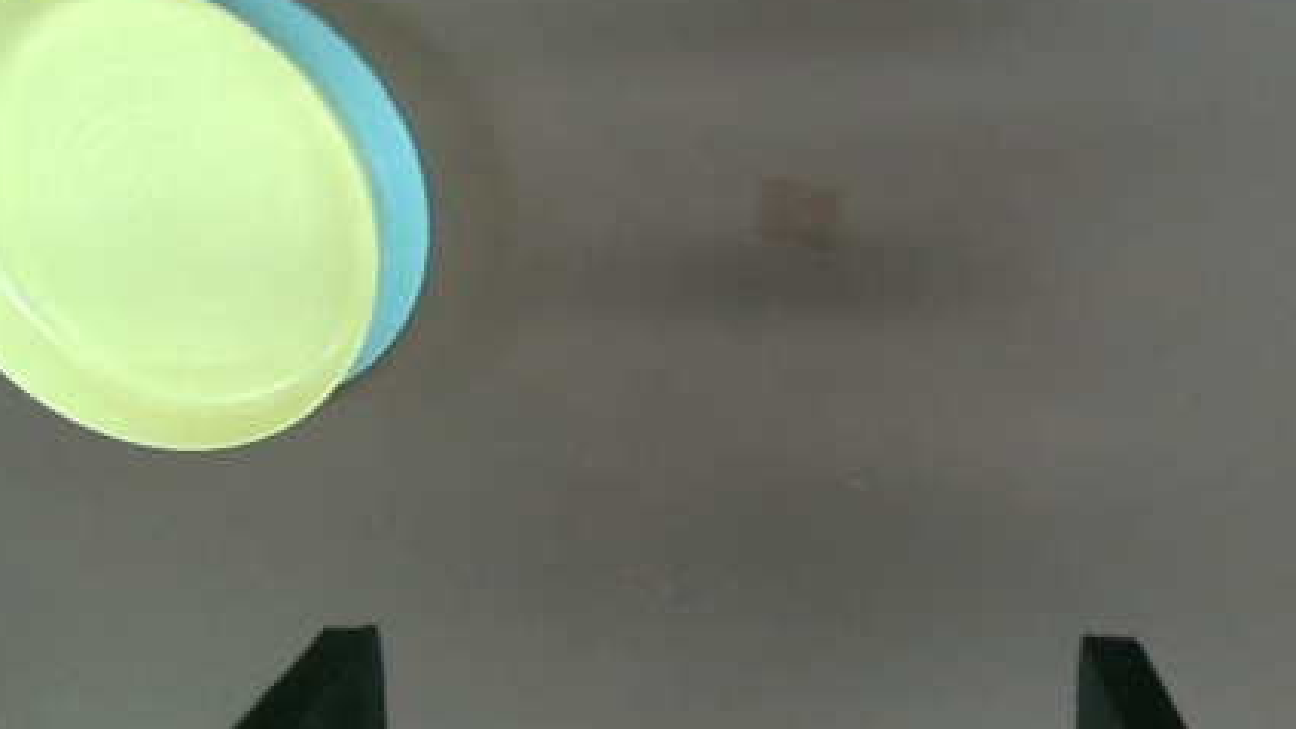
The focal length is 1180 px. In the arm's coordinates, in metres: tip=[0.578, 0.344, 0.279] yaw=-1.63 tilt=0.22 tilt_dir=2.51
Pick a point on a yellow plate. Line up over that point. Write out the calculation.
Yellow plate: at (135, 199)
Where the gripper would land: (872, 160)
Offset right in the image ≈ -0.285 m
Offset up in the image ≈ -0.014 m
Image right, in the arm's axes = (cos(yaw), sin(yaw)) = (cos(-1.63), sin(-1.63)) = (-0.059, -0.998)
Image up, in the arm's axes = (-sin(yaw), cos(yaw)) = (0.998, -0.059)
Move = offset right × image right + offset up × image up = -0.285 × (-0.059, -0.998) + (-0.014) × (0.998, -0.059) = (0.003, 0.285) m
New position = tip + move = (0.578, 0.344) + (0.003, 0.285) = (0.581, 0.629) m
Length of the move = √(0.003² + 0.285²) = 0.285 m
Lined up before moving (within 0.02 m)? 0.285 ≥ 0.02, so no
